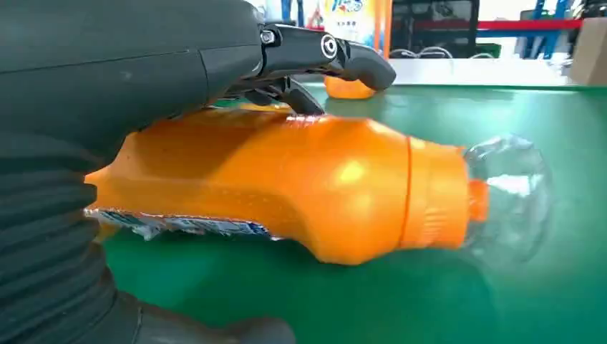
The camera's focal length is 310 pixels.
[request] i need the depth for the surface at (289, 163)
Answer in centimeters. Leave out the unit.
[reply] 16.2
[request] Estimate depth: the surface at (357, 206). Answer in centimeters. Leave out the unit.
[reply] 15.1
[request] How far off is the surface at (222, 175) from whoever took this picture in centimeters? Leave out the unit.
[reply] 16.8
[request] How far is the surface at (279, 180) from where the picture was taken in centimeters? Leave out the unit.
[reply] 16.1
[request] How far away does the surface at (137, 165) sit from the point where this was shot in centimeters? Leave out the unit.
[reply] 17.7
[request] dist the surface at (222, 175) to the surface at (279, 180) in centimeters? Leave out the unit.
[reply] 3.3
